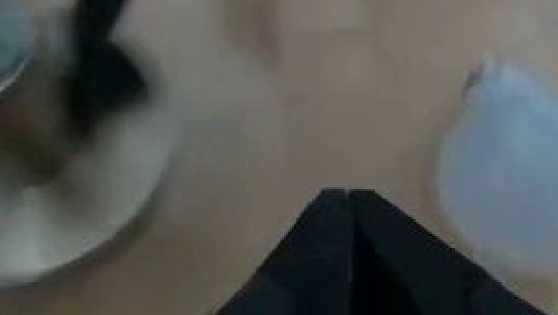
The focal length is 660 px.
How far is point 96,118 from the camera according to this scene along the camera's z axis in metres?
0.235

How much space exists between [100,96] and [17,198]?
0.162ft

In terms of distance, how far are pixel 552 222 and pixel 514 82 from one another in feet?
0.261

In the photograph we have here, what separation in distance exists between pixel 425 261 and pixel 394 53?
0.253m

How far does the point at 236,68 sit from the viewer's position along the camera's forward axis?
0.324 metres

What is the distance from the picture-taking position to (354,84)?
0.309 m

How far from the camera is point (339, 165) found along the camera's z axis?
0.901 feet

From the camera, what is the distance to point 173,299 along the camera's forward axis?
23.8 centimetres

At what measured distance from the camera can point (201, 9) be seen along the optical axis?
14.22 inches

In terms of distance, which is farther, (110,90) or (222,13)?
(222,13)

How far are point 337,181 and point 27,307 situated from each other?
0.409 feet

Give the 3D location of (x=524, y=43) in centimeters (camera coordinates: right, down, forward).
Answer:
(12.0, -5.6, 31.9)

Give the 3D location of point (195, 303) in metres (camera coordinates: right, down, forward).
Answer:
(-0.029, 0.051, 0.237)

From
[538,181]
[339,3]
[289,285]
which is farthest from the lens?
[339,3]

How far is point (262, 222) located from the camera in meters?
0.258

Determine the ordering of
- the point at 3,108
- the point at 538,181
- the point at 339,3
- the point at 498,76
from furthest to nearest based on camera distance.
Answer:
the point at 339,3, the point at 498,76, the point at 538,181, the point at 3,108

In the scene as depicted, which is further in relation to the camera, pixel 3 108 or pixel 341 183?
pixel 341 183

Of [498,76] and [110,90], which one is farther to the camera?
[498,76]

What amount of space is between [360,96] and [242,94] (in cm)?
5.5

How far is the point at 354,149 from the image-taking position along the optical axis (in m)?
0.280

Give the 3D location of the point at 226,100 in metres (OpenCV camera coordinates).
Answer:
(-0.025, -0.027, 0.308)

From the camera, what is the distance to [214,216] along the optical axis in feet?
0.861

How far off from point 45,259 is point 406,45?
0.632 feet
